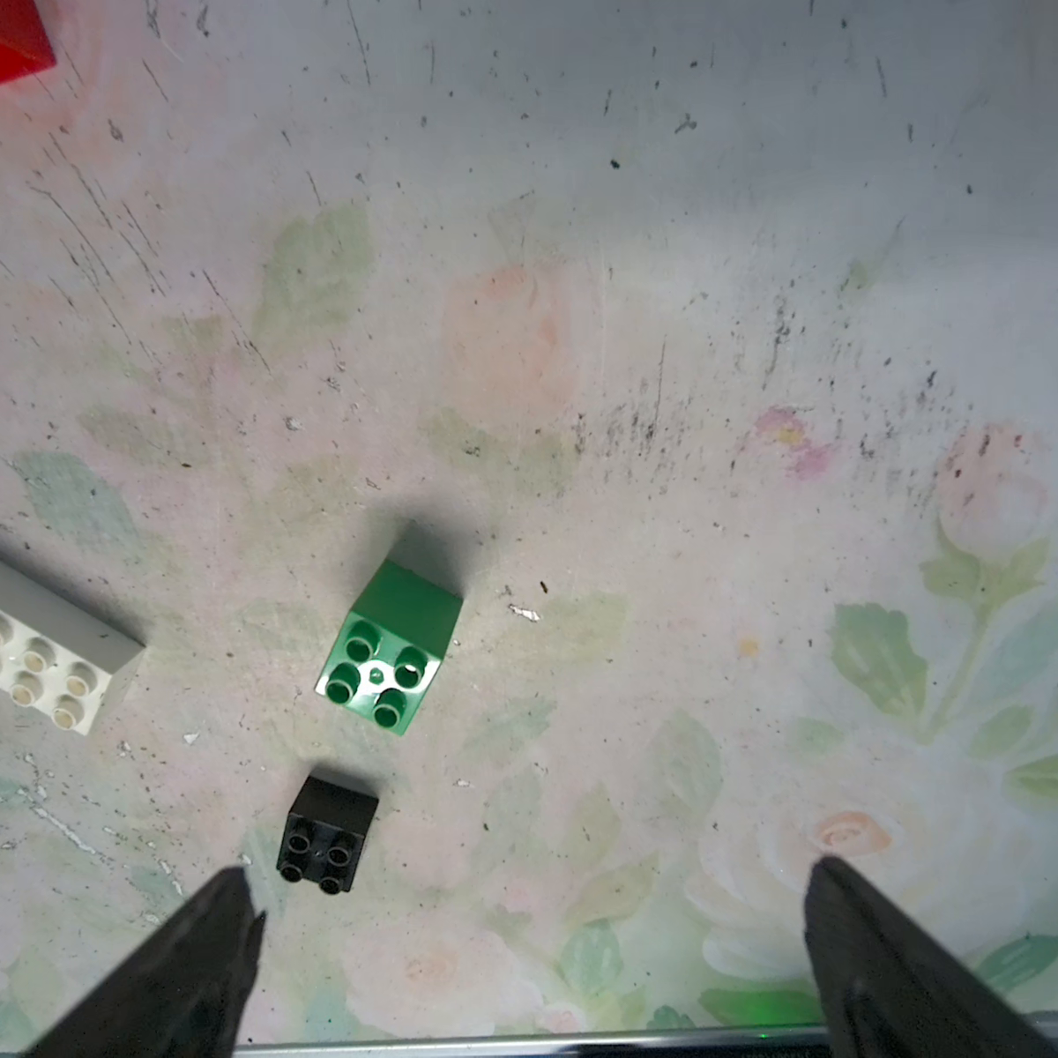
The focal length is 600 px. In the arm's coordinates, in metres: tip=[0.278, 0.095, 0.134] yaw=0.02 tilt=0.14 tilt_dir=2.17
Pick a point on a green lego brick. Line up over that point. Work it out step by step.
Green lego brick: pixel (398, 626)
Where the gripper would land: (547, 574)
Gap right in the picture ≈ -0.044 m
Gap up in the picture ≈ -0.004 m
Picture right, in the arm's axes = (cos(yaw), sin(yaw)) = (cos(0.02), sin(0.02)) = (1.000, 0.020)
Picture up, in the arm's axes = (-sin(yaw), cos(yaw)) = (-0.020, 1.000)
Move = gap right × picture right + gap up × picture up = -0.044 × (1.000, 0.020) + (-0.004) × (-0.020, 1.000) = (-0.044, -0.005) m
Goal = tip + move = (0.278, 0.095) + (-0.044, -0.005) = (0.234, 0.090) m
Distance to move = √((-0.044)² + (-0.005)²) = 0.044 m
Lined up before moving (within 0.02 m)? 0.044 ≥ 0.02, so no
